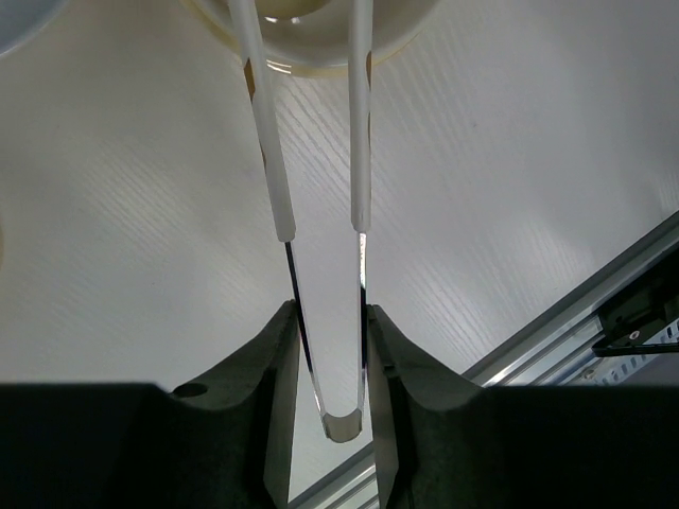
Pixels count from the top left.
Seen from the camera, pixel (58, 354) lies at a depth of twenty-two centimetres.
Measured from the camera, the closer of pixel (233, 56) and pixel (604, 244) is pixel (233, 56).
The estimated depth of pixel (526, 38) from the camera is twenty-two centimetres.
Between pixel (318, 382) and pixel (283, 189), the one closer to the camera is pixel (283, 189).
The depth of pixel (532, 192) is twenty-six centimetres.
